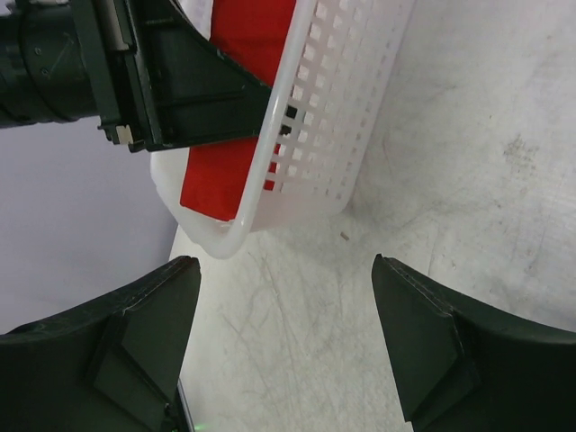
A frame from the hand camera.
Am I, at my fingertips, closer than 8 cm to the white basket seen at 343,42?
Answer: No.
